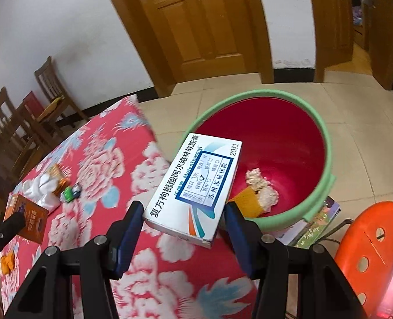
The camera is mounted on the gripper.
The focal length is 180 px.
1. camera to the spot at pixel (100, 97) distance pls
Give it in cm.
Around 157.6 cm.
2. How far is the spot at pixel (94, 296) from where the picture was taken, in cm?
Around 3.9 cm.
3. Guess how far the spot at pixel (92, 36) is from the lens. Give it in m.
Around 1.028 m.
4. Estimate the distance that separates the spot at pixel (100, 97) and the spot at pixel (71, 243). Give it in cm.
Around 177.1 cm.
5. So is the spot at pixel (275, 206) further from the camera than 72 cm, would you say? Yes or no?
No.
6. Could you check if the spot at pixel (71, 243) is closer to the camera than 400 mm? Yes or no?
Yes.
